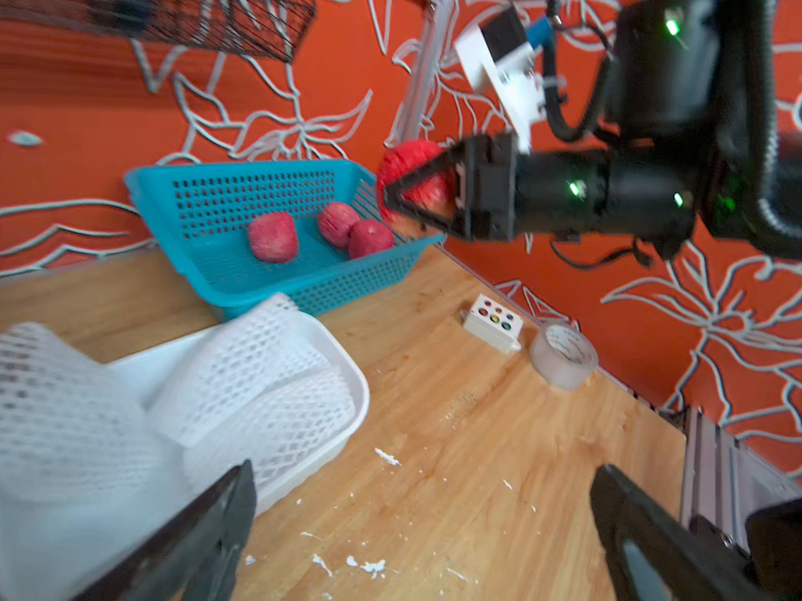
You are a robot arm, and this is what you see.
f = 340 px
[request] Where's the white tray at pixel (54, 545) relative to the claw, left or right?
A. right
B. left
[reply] B.
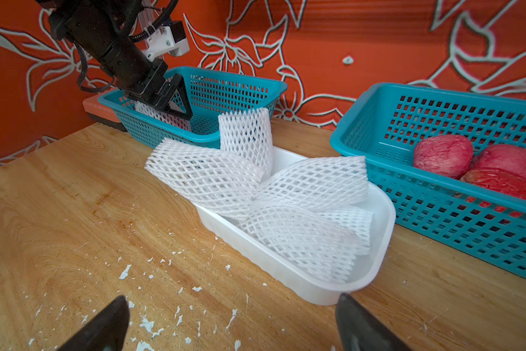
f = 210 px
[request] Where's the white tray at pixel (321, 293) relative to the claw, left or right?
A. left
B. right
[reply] B.
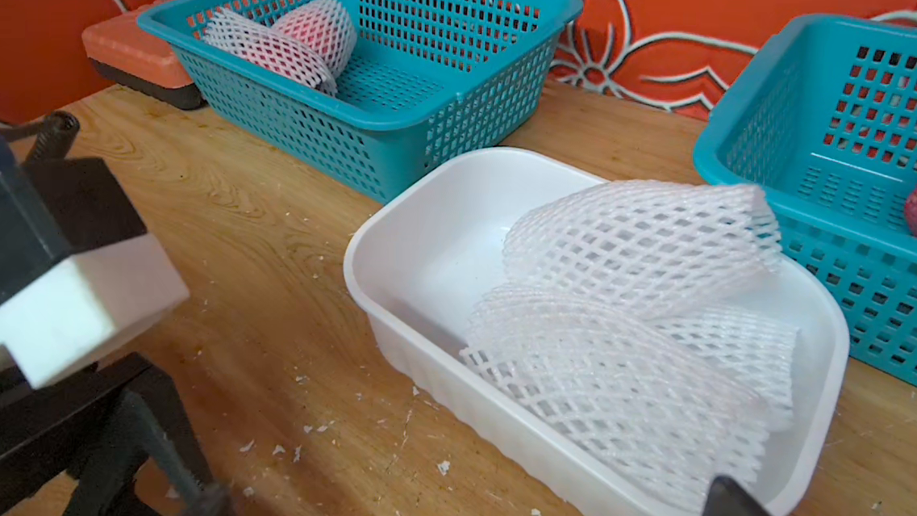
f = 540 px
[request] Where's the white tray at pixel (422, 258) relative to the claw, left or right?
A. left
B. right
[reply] A.
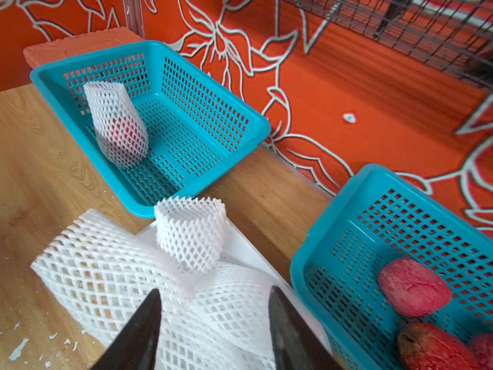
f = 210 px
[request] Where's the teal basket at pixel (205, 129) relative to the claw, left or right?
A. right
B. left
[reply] B.
